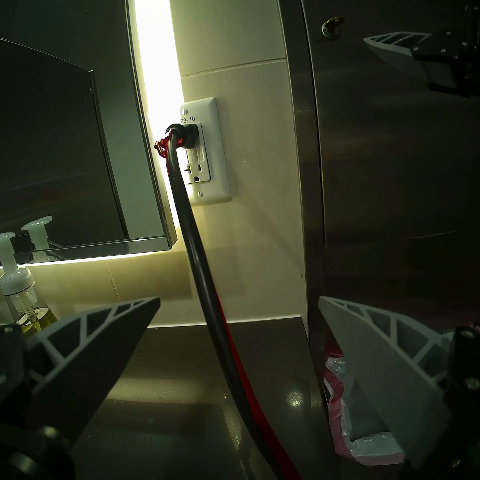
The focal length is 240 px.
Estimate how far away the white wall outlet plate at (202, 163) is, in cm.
28.2
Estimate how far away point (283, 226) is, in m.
0.307
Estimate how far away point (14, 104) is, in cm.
22.5
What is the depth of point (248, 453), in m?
0.183
